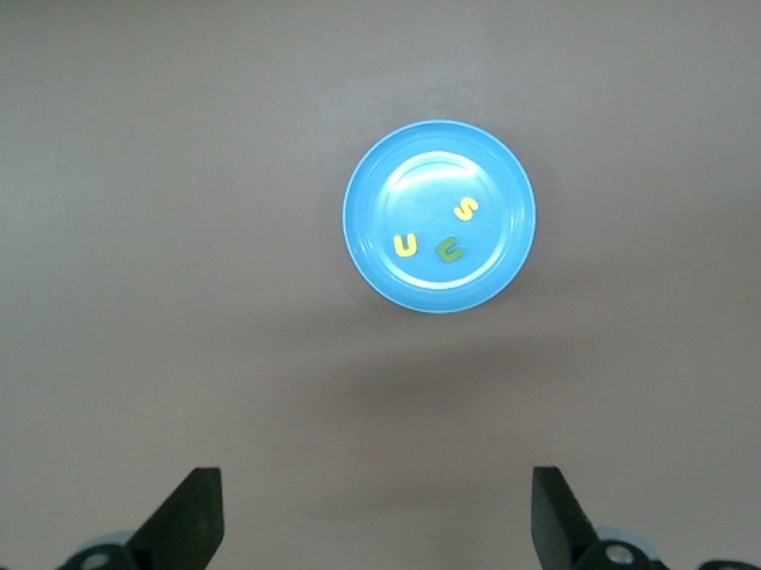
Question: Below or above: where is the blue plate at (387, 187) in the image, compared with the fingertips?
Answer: above

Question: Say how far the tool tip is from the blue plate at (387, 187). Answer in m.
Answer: roughly 0.420m

